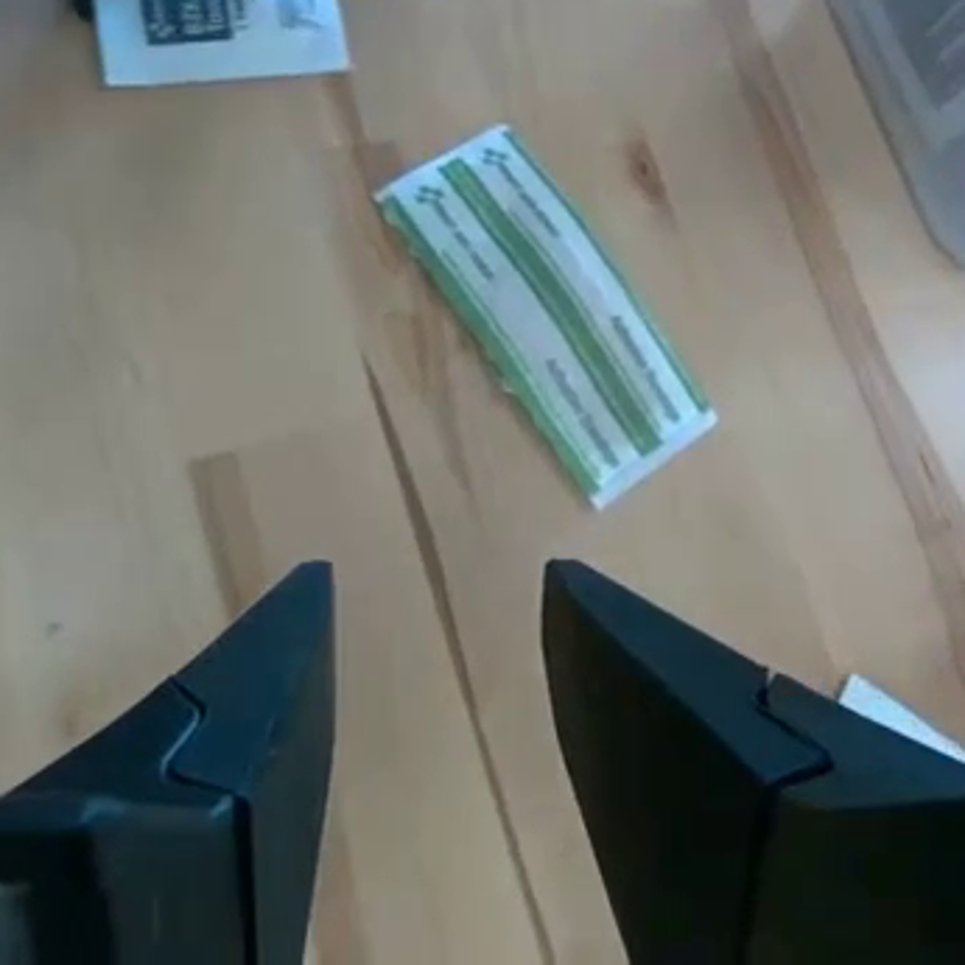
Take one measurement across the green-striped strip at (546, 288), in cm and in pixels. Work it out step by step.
True span ≈ 8.1 cm
Opposite edges: (458, 163), (656, 444)
Span in the image = √((656 − 458)² + (444 − 163)²) = 344 px
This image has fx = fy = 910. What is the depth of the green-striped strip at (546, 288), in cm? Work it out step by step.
Depth = focal length × true span / span in the image = 910 × 8.1 / 344 = 21.4 cm
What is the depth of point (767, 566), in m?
0.211
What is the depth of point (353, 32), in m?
0.220
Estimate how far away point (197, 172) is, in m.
0.206
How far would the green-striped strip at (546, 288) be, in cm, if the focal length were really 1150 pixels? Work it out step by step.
Depth = focal length × true span / span in the image = 1150 × 8.1 / 344 = 27.1 cm
